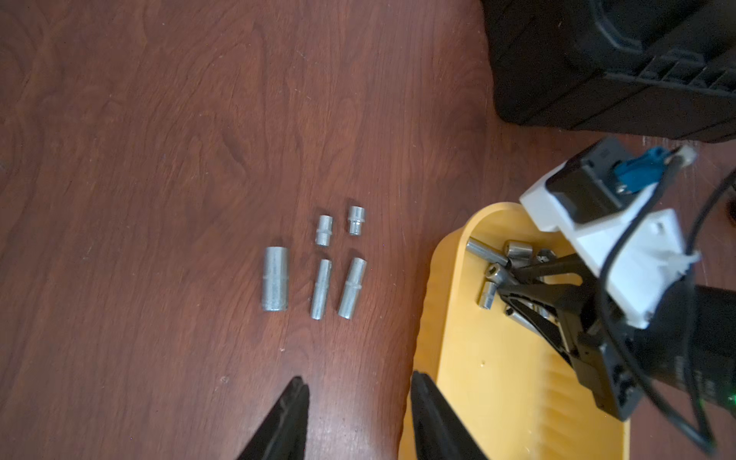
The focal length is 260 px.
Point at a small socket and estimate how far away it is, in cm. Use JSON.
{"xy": [326, 219], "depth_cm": 22.1}
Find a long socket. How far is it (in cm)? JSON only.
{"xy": [351, 293], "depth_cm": 21.6}
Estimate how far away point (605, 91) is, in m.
0.235
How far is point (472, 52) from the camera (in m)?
0.304
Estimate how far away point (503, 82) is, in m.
0.285
